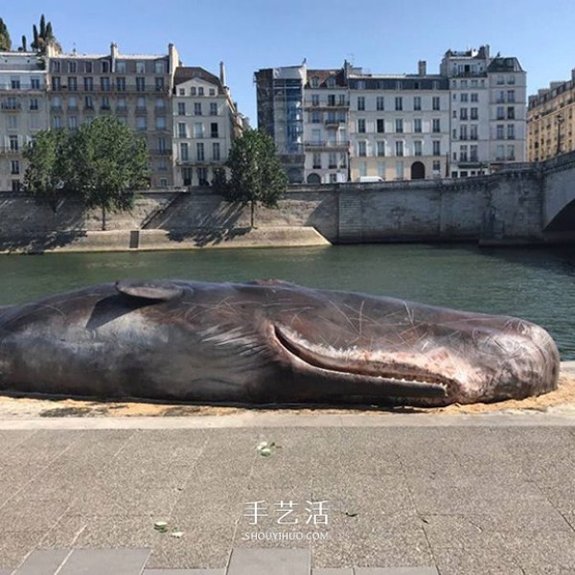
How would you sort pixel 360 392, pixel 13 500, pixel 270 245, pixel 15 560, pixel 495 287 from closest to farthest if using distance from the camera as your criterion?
pixel 15 560
pixel 13 500
pixel 360 392
pixel 495 287
pixel 270 245

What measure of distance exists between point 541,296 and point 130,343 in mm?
21249

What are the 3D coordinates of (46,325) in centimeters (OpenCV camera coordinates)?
(-250, 39, 690)

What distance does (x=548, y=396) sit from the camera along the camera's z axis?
6.97m

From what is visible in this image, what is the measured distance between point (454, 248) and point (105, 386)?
53.4m

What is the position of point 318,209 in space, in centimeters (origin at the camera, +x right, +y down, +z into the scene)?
(329, -824, 7019)

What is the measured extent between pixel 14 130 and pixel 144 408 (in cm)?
7972

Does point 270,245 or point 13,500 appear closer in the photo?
point 13,500

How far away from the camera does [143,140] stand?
68688 mm

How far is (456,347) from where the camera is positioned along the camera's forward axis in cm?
658

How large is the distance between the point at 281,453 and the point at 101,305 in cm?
302

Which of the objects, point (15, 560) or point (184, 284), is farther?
point (184, 284)

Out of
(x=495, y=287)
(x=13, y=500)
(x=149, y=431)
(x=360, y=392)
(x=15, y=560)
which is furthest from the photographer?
(x=495, y=287)

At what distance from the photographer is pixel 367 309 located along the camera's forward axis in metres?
6.95

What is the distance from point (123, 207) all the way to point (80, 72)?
2314 cm

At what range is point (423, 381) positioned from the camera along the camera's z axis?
6.35m

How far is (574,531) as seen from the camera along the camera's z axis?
137 inches

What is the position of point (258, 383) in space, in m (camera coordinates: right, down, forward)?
(-0.28, 0.94, 6.47)

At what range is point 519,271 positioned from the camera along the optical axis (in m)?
34.5

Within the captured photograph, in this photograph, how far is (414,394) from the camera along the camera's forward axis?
6.26 meters

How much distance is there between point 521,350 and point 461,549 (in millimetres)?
3780

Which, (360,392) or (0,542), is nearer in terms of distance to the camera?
(0,542)

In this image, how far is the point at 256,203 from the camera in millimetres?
69938
